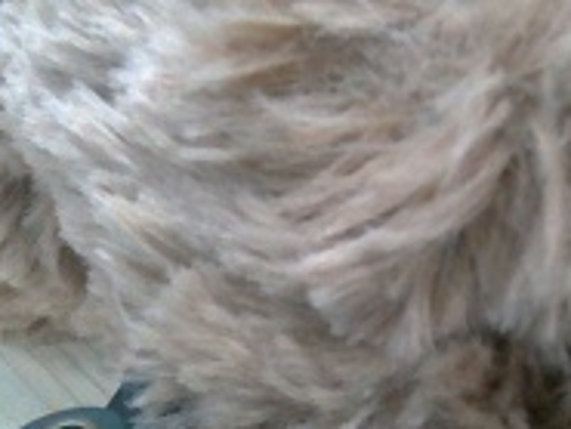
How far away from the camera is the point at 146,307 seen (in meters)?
0.074

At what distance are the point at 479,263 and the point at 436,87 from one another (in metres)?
0.016

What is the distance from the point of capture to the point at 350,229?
6.2cm

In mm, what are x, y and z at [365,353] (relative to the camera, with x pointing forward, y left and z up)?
(64, -8, -13)

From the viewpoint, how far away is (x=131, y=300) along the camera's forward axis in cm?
7.5

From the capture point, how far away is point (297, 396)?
6.6 cm

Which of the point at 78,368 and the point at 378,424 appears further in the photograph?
the point at 78,368

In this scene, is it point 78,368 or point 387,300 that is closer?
point 387,300

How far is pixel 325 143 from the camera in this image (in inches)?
2.54

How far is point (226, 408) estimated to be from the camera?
71mm

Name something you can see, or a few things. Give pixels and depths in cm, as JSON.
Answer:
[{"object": "bear", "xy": [526, 257], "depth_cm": 5.7}]

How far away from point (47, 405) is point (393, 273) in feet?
0.416

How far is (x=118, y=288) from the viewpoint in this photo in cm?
7.6

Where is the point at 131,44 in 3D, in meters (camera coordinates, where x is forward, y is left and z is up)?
(0.074, 0.016, 0.017)

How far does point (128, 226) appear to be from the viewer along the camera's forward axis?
0.074 metres

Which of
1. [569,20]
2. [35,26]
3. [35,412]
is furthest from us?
[35,412]
